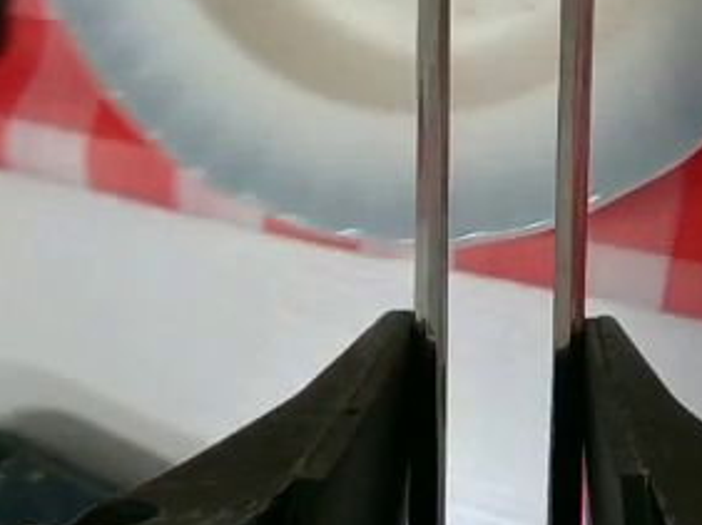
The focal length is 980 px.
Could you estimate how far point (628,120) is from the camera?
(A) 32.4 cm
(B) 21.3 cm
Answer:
(B) 21.3 cm
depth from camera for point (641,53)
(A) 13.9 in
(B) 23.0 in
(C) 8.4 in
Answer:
(C) 8.4 in
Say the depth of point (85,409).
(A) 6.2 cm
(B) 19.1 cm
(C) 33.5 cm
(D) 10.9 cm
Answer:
(C) 33.5 cm
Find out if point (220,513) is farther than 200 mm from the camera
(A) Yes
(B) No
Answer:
(B) No
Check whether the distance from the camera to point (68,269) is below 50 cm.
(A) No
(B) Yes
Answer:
(B) Yes
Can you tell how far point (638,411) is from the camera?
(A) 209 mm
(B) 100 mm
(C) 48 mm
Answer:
(B) 100 mm
